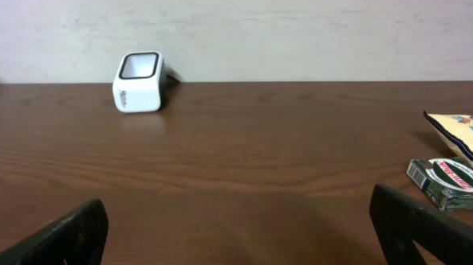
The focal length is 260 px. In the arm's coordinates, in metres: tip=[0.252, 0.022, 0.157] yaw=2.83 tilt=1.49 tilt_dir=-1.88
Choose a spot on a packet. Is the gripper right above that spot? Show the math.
Packet: pixel (462, 129)
Going straight down, the gripper lands: below the image
Error right in the image ≈ 0.298 m
Error up in the image ≈ 0.224 m
Image right, in the arm's axes = (cos(yaw), sin(yaw)) = (cos(2.83), sin(2.83)) = (-0.952, 0.307)
Image up, in the arm's axes = (-sin(yaw), cos(yaw)) = (-0.307, -0.952)
Move = error right × image right + error up × image up = 0.298 × (-0.952, 0.307) + 0.224 × (-0.307, -0.952) = (-0.352, -0.122) m
Goal = tip + move = (0.252, 0.022) + (-0.352, -0.122) = (-0.100, -0.100) m
Distance to move = √((-0.352)² + (-0.122)²) = 0.373 m
Lined up (within 0.02 m)? 0.373 ≥ 0.02, so no
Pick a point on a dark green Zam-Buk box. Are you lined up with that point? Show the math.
Dark green Zam-Buk box: pixel (451, 184)
Going straight down, the gripper lands: below the image
Error right in the image ≈ 0.240 m
Error up in the image ≈ 0.151 m
Image right, in the arm's axes = (cos(yaw), sin(yaw)) = (cos(2.83), sin(2.83)) = (-0.952, 0.307)
Image up, in the arm's axes = (-sin(yaw), cos(yaw)) = (-0.307, -0.952)
Move = error right × image right + error up × image up = 0.240 × (-0.952, 0.307) + 0.151 × (-0.307, -0.952) = (-0.275, -0.070) m
Goal = tip + move = (0.252, 0.022) + (-0.275, -0.070) = (-0.023, -0.048) m
Distance to move = √((-0.275)² + (-0.070)²) = 0.284 m
Lined up (within 0.02 m)? 0.284 ≥ 0.02, so no
